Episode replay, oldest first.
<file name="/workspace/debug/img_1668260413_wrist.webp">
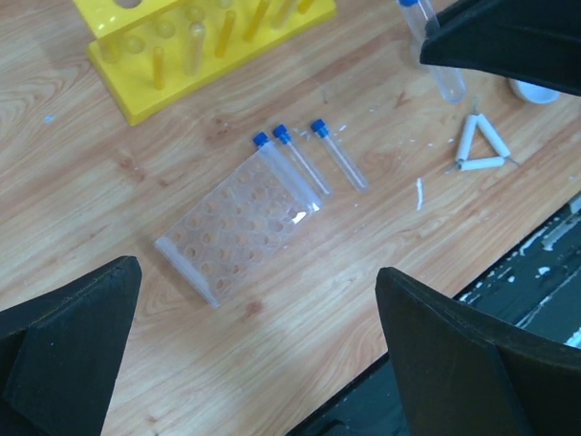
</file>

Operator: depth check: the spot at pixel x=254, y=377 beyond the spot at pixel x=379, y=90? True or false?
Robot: False
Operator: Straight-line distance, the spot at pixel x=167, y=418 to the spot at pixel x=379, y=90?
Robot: 14.8 inches
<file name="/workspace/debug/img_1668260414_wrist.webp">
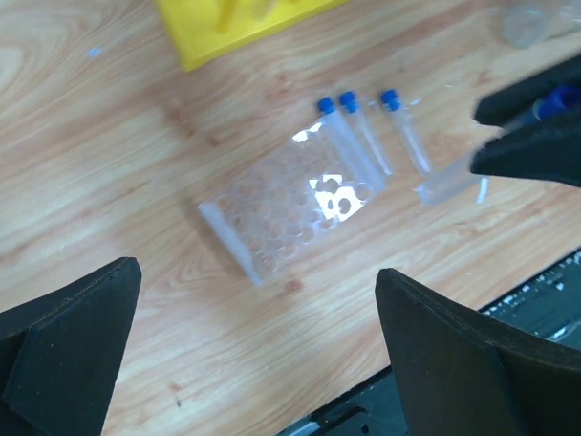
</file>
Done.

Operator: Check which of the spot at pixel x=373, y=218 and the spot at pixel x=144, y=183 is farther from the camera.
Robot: The spot at pixel x=373, y=218
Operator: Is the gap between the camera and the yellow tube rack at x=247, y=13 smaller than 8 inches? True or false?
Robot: False
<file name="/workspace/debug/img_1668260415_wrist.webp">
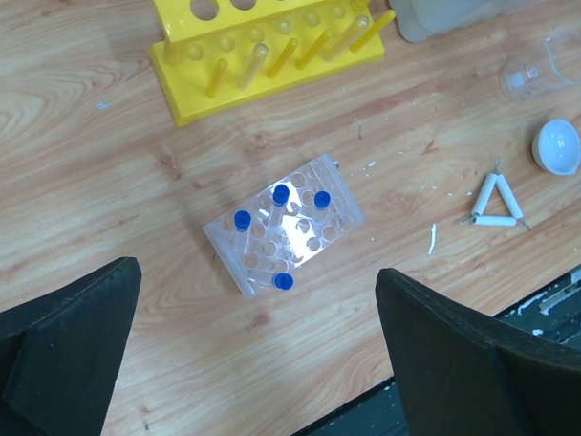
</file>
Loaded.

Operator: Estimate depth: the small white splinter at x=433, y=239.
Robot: 18.2 inches
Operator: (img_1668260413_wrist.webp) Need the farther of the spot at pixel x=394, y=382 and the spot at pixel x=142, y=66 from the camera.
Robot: The spot at pixel x=394, y=382
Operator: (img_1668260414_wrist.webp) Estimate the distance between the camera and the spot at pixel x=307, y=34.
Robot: 13.6 inches
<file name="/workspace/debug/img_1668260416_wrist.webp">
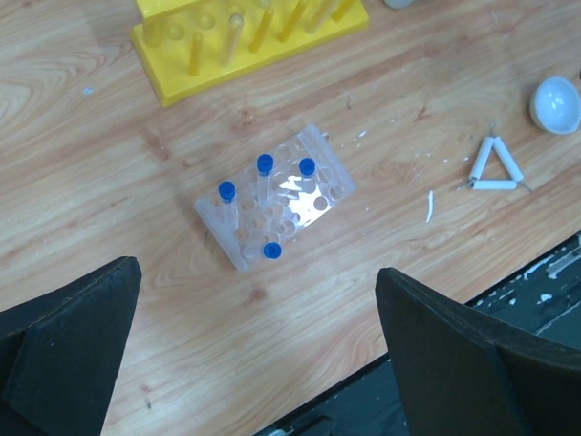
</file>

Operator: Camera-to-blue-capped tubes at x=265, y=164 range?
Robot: 12.7 inches
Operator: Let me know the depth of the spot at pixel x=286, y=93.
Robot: 16.5 inches
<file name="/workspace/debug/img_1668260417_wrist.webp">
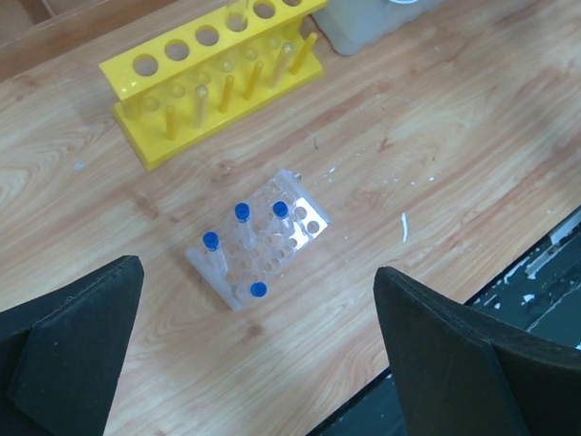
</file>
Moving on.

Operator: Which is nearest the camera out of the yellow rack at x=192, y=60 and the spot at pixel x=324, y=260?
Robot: The yellow rack at x=192, y=60
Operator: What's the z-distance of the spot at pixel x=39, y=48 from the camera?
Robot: 15.5 inches
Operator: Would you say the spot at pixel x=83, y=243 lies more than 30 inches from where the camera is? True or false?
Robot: False
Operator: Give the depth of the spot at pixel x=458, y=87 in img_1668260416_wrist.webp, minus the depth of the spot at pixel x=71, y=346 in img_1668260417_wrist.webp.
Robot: 15.1 inches
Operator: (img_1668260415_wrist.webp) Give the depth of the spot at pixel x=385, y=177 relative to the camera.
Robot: 17.7 inches
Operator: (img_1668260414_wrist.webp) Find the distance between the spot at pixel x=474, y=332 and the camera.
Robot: 3.5 inches
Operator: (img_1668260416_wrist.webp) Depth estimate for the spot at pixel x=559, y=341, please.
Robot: 19.0 inches
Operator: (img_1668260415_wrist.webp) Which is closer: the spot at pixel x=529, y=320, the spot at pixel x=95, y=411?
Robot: The spot at pixel x=95, y=411
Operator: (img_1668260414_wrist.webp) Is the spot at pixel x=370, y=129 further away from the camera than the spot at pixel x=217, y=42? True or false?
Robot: True
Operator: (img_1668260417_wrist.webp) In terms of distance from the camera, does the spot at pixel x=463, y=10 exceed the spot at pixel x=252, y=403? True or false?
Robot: True
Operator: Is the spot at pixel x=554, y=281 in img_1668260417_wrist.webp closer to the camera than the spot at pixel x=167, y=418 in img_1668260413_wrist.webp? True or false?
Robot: False
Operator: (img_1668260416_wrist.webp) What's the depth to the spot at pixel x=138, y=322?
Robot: 14.2 inches
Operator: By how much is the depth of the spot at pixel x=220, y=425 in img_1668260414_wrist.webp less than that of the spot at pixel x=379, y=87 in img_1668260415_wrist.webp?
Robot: 3.9 inches
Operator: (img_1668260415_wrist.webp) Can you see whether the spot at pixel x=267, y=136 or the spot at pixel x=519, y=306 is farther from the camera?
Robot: The spot at pixel x=519, y=306
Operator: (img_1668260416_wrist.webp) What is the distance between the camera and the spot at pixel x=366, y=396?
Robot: 16.4 inches
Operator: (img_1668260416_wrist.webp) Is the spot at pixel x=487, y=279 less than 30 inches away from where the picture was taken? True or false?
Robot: True
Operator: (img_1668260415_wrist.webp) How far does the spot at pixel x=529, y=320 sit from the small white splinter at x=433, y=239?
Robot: 6.2 inches
